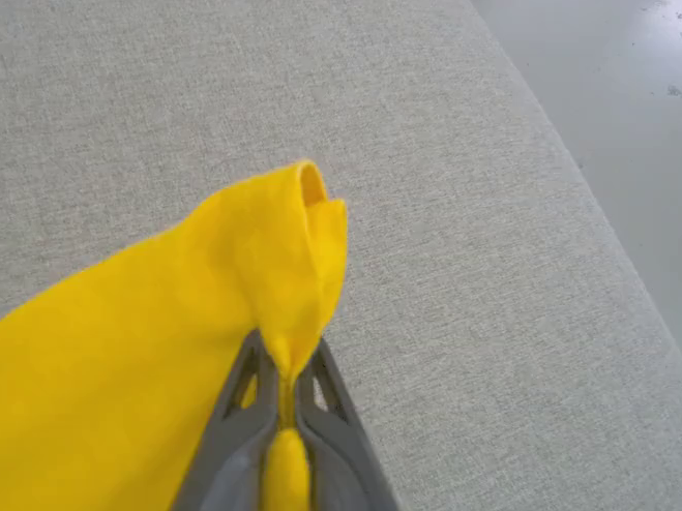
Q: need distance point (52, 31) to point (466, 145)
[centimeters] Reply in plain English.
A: The straight-line distance between point (52, 31) and point (466, 145) is 20.0 centimeters.
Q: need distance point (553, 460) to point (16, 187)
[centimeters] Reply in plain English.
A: The straight-line distance between point (553, 460) and point (16, 187) is 23.1 centimeters.
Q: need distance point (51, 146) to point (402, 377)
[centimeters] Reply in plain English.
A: The straight-line distance between point (51, 146) and point (402, 377) is 16.6 centimeters.
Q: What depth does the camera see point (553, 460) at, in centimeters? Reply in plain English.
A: In camera coordinates, point (553, 460) has a depth of 20.2 centimeters.
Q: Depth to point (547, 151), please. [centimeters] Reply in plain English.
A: Point (547, 151) lies at roughly 27.7 centimeters from the camera.
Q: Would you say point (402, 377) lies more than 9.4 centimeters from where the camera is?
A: yes
